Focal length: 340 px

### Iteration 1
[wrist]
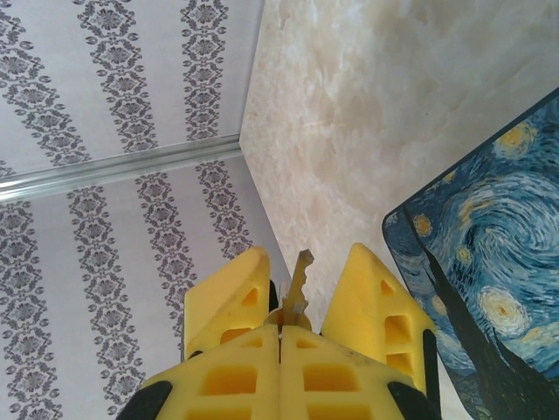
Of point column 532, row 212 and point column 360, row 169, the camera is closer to point column 532, row 212.
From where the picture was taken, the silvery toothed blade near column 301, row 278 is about 11.6 centimetres away.
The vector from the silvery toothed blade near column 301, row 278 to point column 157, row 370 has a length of 60.9 centimetres.

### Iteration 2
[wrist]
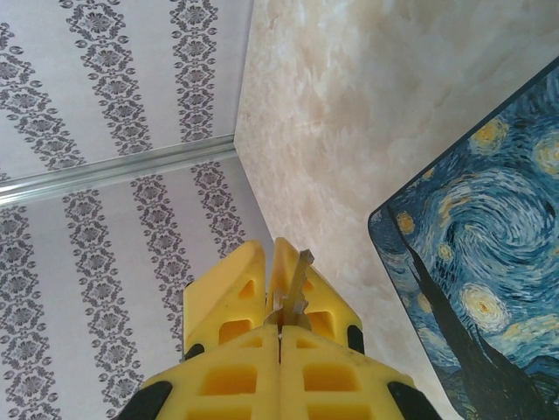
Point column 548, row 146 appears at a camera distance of 11.1 centimetres.
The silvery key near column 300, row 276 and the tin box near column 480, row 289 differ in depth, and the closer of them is the silvery key.

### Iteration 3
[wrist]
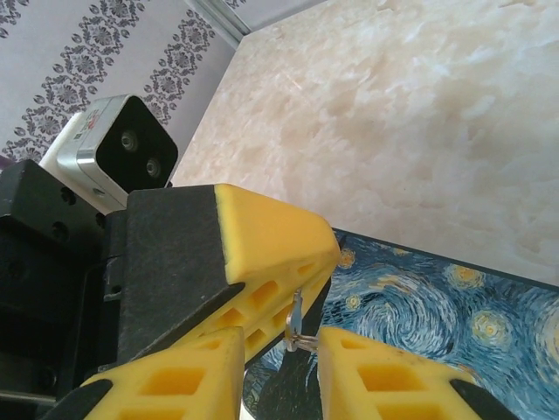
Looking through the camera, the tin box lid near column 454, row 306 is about 15.9 centimetres away.
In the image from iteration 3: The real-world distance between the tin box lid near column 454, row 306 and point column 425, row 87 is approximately 23.7 centimetres.
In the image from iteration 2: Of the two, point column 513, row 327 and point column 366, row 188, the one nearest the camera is point column 513, row 327.

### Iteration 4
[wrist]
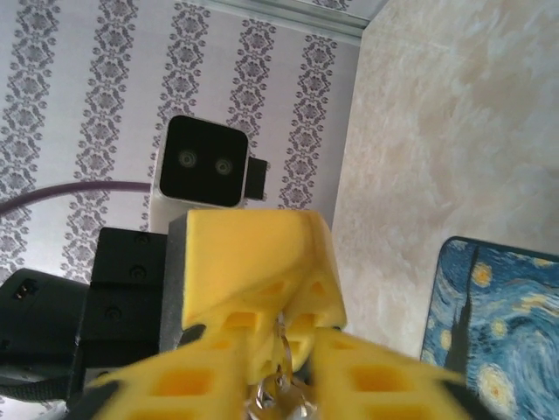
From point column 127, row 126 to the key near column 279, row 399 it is 68.3 centimetres.
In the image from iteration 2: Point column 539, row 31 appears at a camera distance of 17.0 centimetres.
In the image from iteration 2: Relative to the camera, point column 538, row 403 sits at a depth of 14.1 centimetres.
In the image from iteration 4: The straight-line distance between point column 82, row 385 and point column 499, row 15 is 40.1 centimetres.
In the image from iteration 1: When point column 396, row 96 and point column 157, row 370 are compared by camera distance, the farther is point column 157, row 370.
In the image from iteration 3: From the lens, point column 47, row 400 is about 9.0 centimetres away.
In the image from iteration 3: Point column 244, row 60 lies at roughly 63.5 centimetres from the camera.
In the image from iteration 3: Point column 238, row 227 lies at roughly 9.5 centimetres from the camera.
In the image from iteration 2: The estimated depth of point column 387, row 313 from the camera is 37.2 centimetres.
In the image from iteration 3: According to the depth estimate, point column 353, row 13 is 45.6 centimetres from the camera.
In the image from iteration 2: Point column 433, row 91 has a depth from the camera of 23.7 centimetres.
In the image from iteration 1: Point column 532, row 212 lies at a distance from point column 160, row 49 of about 55.0 centimetres.
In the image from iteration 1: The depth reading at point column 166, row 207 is 73.8 centimetres.
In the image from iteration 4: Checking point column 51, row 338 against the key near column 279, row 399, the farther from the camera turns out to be point column 51, row 338.
